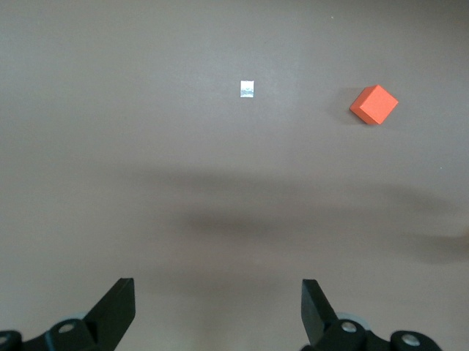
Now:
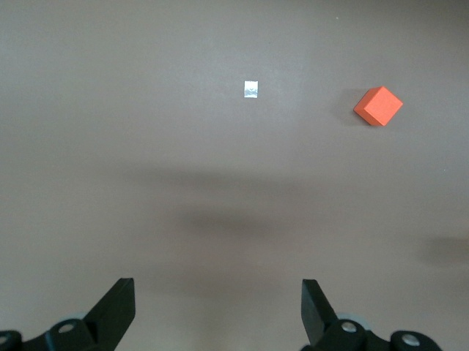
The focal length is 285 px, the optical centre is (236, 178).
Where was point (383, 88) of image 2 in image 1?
[379, 86]
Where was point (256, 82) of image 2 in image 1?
[252, 82]
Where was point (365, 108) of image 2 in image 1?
[360, 107]
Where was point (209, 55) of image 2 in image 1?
[205, 55]
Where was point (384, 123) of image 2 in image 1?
[380, 122]
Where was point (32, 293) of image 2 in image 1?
[31, 294]
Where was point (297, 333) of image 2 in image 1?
[296, 333]
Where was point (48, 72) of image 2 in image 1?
[45, 74]
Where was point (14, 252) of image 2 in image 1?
[13, 253]
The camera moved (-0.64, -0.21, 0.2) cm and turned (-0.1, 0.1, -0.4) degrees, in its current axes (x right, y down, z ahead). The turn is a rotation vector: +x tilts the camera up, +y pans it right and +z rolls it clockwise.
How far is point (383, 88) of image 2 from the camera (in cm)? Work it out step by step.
Same point in image 1: (379, 86)
Lens distortion: small
Corrected for the turn = (379, 86) rotated by (0.1, -0.1, 0.4) degrees = (379, 87)
Parallax in x = 379 − 383 = -4 px, too small to triangulate
Depth ≈ 47.5 cm
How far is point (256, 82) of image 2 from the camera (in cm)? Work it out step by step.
Same point in image 1: (252, 82)
Lens distortion: small
Corrected for the turn = (252, 82) rotated by (0.1, -0.1, 0.4) degrees = (252, 82)
Parallax in x = 252 − 256 = -4 px, too small to triangulate
Depth ≈ 52.0 cm
